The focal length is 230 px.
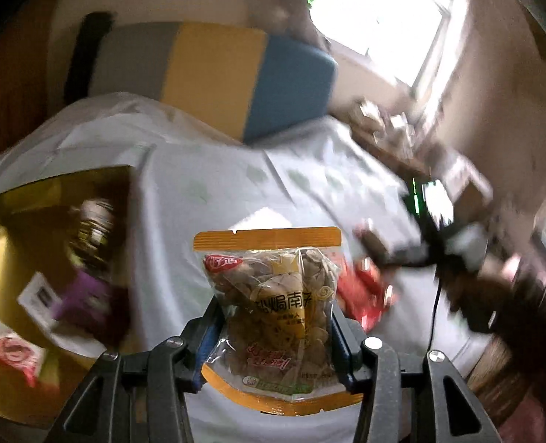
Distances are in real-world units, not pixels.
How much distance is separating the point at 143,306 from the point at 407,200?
0.304 meters

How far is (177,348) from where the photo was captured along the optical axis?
0.068 m

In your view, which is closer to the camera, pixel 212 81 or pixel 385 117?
pixel 212 81

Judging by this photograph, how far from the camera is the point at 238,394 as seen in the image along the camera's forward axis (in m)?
0.075

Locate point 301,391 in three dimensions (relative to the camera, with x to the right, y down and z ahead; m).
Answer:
(0.012, 0.071, 0.076)

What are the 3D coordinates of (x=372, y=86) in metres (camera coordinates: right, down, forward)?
(0.663, -0.926, 1.231)

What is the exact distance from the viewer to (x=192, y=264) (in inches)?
9.10

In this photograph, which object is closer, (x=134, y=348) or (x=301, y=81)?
(x=134, y=348)

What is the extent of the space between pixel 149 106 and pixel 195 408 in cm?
90.0

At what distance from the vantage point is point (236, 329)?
90 mm

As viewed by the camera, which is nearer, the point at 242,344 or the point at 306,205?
the point at 242,344

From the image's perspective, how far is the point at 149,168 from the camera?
0.331 m

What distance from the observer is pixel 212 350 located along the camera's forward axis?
3.31 inches

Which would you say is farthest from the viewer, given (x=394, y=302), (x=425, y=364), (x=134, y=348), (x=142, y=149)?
(x=142, y=149)

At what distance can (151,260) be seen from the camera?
0.702 ft

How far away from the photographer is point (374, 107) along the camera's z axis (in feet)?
3.794

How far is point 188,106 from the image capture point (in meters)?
0.809

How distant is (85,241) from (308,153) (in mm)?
841

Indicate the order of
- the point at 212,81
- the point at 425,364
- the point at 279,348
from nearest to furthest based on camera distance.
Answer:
the point at 425,364 < the point at 279,348 < the point at 212,81

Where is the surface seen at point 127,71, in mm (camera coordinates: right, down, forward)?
(-595, -638, 642)

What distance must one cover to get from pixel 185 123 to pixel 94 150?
0.516m

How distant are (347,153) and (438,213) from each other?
0.683 metres

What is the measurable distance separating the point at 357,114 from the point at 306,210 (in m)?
1.042
